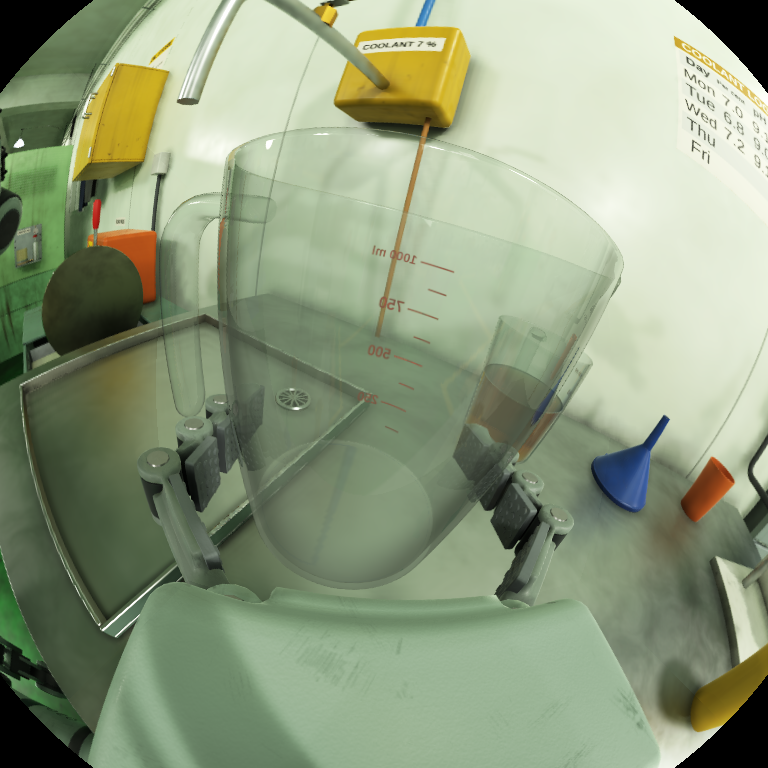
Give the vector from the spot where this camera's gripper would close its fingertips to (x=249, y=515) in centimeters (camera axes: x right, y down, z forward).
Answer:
(-9.0, 7.5, 3.6)

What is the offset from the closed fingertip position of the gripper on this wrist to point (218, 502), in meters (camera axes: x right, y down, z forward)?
(-0.116, 0.067, 0.035)

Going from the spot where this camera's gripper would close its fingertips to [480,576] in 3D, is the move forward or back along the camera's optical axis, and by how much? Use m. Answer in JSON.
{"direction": "forward", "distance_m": 0.036}

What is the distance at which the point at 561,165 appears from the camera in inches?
12.43

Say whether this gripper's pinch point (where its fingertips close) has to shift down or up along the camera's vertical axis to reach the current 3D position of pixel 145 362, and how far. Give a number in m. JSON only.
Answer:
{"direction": "up", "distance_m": 0.051}

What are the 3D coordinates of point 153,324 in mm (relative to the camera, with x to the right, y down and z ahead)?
(-406, -105, 392)

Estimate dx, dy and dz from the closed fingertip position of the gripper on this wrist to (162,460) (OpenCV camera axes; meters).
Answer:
(-0.056, 0.000, -0.081)

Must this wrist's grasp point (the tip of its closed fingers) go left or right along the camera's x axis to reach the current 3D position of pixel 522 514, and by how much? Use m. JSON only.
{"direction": "right", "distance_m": 0.061}

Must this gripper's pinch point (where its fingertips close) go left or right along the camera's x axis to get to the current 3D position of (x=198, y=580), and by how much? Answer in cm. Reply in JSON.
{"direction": "left", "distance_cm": 3.2}

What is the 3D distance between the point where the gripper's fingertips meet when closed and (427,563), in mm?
127

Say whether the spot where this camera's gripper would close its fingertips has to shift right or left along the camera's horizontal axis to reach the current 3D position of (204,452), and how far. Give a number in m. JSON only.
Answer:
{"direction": "left", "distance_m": 0.048}

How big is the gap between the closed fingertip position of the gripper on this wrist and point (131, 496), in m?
0.197

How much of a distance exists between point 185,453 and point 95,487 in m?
0.190

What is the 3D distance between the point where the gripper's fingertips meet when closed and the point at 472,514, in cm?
16.1

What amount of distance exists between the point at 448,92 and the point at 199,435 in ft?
1.760

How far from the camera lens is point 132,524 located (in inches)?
5.34

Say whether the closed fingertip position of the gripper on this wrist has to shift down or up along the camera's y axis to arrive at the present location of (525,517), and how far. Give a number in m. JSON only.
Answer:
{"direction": "down", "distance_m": 0.026}

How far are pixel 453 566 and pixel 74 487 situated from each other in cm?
31.9

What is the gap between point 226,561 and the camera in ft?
0.490

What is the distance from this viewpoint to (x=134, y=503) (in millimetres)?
150
